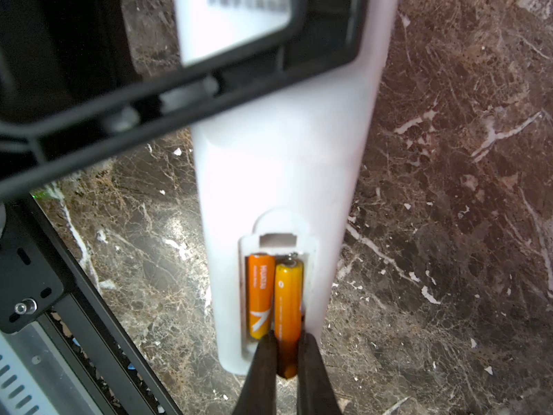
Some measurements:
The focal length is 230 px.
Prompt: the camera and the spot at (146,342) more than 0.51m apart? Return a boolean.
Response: false

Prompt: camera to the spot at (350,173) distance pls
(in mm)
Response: 65mm

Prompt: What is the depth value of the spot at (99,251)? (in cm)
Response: 21.9cm

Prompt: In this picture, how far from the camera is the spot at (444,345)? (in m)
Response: 0.206m

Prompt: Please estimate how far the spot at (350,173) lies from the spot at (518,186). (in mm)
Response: 241mm

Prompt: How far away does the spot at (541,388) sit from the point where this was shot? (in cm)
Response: 20.2cm

